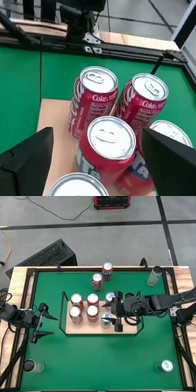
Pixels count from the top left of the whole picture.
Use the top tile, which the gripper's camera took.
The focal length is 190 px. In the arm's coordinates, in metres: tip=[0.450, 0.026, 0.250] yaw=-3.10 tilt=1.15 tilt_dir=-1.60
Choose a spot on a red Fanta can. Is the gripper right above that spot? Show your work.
Red Fanta can: at (108, 150)
Spot straight below the gripper: (80, 183)
Gap right in the image ≈ 0.030 m
Gap up in the image ≈ 0.038 m
Image right, in the arm's axes = (cos(yaw), sin(yaw)) = (cos(-3.10), sin(-3.10)) = (-0.999, -0.042)
Image up, in the arm's axes = (-sin(yaw), cos(yaw)) = (0.042, -0.999)
Move = gap right × image right + gap up × image up = 0.030 × (-0.999, -0.042) + 0.038 × (0.042, -0.999) = (-0.028, -0.039) m
New position = tip + move = (0.450, 0.026) + (-0.028, -0.039) = (0.422, -0.013) m
Length of the move = √((-0.028)² + (-0.039)²) = 0.048 m
Lined up (within 0.02 m)? 0.048 ≥ 0.02, so no
